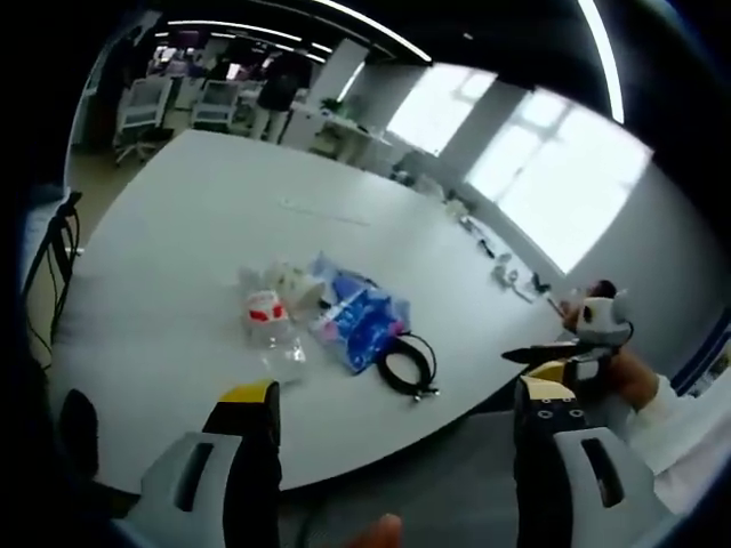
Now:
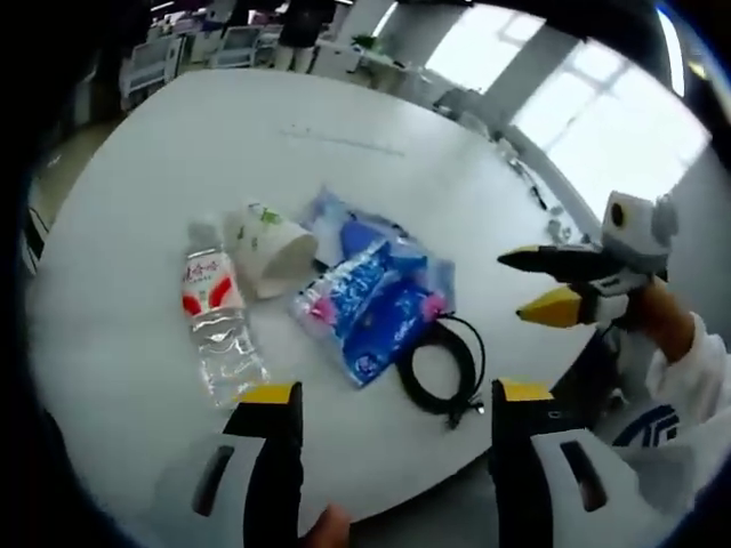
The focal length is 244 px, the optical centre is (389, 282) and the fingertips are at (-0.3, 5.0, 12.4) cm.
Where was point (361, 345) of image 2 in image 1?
[355, 350]
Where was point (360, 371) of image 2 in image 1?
[356, 364]
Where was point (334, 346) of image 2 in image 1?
[338, 351]
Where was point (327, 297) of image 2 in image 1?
[333, 321]
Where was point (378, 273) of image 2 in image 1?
[360, 307]
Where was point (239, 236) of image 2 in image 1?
[280, 281]
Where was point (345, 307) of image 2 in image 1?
[344, 327]
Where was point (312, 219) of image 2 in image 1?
[314, 274]
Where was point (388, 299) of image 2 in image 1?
[368, 323]
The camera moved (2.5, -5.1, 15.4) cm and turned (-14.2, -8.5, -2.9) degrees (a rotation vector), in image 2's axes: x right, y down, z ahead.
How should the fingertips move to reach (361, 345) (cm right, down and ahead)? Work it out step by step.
Match in image 1: (355, 350)
Lens distortion: small
With the camera's turn undone = (355, 350) rotated by (14.2, 8.5, 2.9) degrees = (390, 287)
Parallax in y = 287 - 345 = -58 px
Pixels from centre = 287 - 282 = 5 px
Depth = (focal length · move down - pixels from centre · move ahead) / parallax = (244 · (-5.1) - 5 · 15.4) / (-58) = (-1244.4 - 77) / (-58) = -1321.4 / (-58) = 22.8 cm
Right of the camera ≈ -2.7 cm
Down from the camera ≈ 6.1 cm
Offset = (right, down, depth) - fingertips = (-2.7, 6.1, 22.8) - (-0.3, 5.0, 12.4) = (-2.4, 1.1, 10.4) cm
Between the fingers? no
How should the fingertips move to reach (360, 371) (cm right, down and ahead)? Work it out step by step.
Match in image 1: (356, 364)
Lens distortion: small
With the camera's turn undone = (356, 364) rotated by (14.2, 8.5, 2.9) degrees = (391, 299)
Parallax in y = 299 - 371 = -72 px
Pixels from centre = 299 - 282 = 17 px
Depth = (focal length · move down - pixels from centre · move ahead) / parallax = (244 · (-5.1) - 17 · 15.4) / (-72) = (-1244.4 - 261.8) / (-72) = -1506.2 / (-72) = 20.9 cm
Right of the camera ≈ -2.6 cm
Down from the camera ≈ 8.1 cm
Offset = (right, down, depth) - fingertips = (-2.6, 8.1, 20.9) - (-0.3, 5.0, 12.4) = (-2.3, 3.1, 8.5) cm
Between the fingers? no
